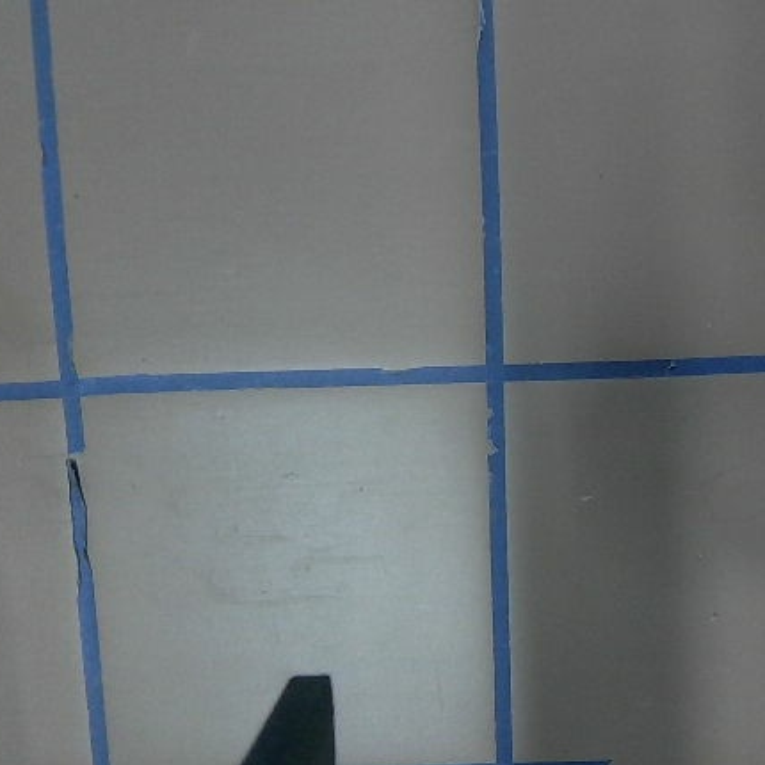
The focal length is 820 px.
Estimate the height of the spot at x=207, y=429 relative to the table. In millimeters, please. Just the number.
0
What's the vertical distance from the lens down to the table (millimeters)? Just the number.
475
